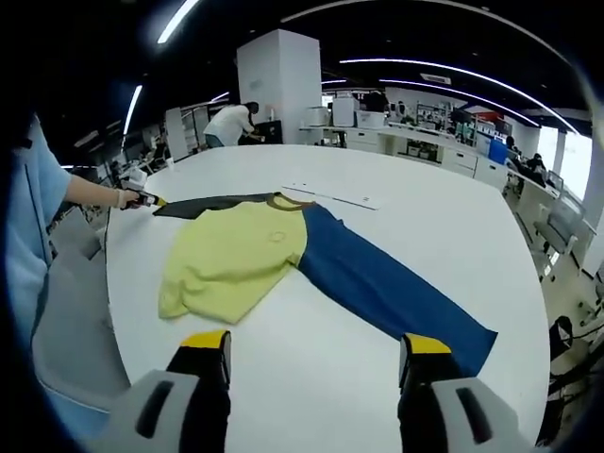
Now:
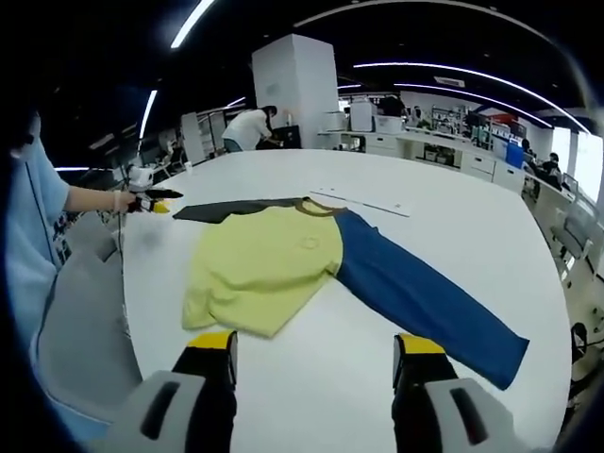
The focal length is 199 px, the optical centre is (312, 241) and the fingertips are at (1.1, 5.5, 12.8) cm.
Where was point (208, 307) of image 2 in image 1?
[181, 298]
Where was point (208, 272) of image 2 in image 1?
[182, 265]
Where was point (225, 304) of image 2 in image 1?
[195, 294]
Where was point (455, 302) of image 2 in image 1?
[418, 293]
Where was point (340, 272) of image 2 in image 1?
[301, 263]
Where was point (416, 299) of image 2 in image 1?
[376, 290]
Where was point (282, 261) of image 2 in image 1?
[249, 254]
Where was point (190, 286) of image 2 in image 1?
[165, 278]
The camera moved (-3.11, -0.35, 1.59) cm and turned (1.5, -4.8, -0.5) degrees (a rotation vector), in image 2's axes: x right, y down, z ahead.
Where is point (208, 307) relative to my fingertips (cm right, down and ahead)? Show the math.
In image 1: (181, 298)
Lens distortion: too large to triangulate
Estimated depth: about 24.2 cm
Right of the camera: about -14.7 cm
Down from the camera: about 9.3 cm
From the fingertips = (right, down, depth) - fingertips = (-14.7, 9.3, 24.2) - (1.1, 5.5, 12.8) = (-15.8, 3.8, 11.4) cm
If I closed now, would that point be between the fingertips? no
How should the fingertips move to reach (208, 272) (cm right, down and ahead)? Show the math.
In image 1: (182, 265)
Lens distortion: too large to triangulate
Estimated depth: about 27.9 cm
Right of the camera: about -16.3 cm
Down from the camera: about 4.8 cm
From the fingertips = (right, down, depth) - fingertips = (-16.3, 4.8, 27.9) - (1.1, 5.5, 12.8) = (-17.4, -0.7, 15.1) cm
If I closed now, would that point be between the fingertips? no
